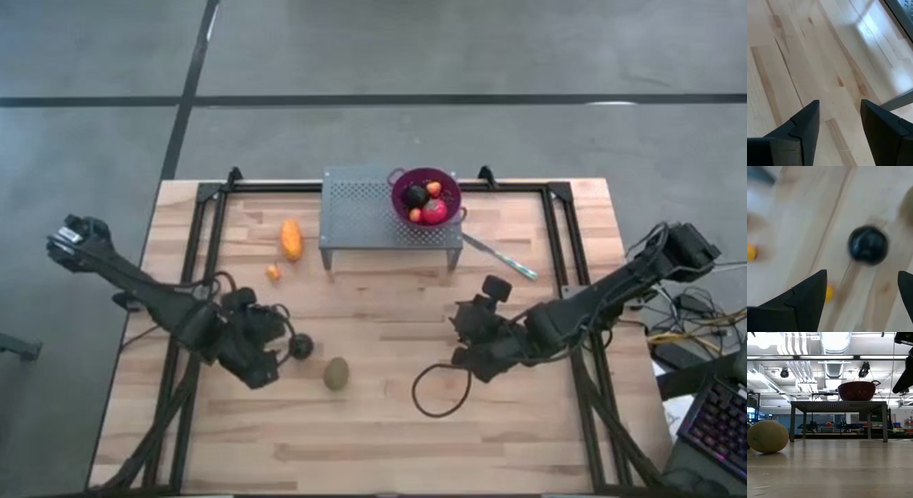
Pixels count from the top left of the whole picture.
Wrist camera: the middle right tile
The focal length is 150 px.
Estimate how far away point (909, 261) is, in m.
0.23
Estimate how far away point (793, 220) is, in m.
0.25
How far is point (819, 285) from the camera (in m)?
0.09
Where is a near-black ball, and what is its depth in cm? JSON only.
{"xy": [869, 244], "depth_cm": 19.2}
